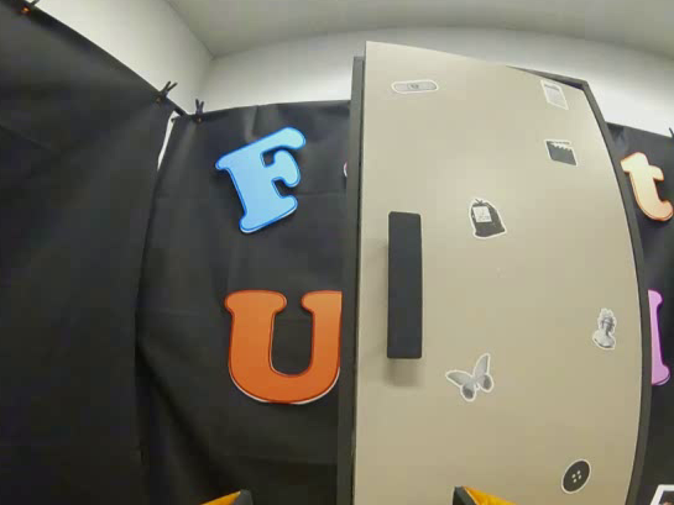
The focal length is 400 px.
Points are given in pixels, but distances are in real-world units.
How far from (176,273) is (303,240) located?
347 mm

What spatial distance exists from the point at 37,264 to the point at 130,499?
68.5 centimetres

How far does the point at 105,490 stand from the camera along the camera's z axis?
26.26 inches

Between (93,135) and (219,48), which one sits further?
(219,48)

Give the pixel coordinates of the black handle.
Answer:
(403, 284)

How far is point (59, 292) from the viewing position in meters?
0.748

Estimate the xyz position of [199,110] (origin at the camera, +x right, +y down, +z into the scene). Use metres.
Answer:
(-0.469, -0.572, 1.235)

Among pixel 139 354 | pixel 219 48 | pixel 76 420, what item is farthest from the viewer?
pixel 219 48

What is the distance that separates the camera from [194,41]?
1825 mm

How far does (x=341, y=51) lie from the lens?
1.795 meters

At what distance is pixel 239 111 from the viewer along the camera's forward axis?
1211 mm

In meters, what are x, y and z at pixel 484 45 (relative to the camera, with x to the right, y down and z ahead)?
(0.697, -1.235, 1.656)

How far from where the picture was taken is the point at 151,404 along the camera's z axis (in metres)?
0.862

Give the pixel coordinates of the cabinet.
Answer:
(489,330)

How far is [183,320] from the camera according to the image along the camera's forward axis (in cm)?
92.8

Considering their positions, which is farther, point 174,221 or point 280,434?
point 174,221

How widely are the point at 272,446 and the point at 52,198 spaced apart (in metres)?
0.854

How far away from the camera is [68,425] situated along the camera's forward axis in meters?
0.665

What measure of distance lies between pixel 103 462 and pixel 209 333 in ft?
1.520
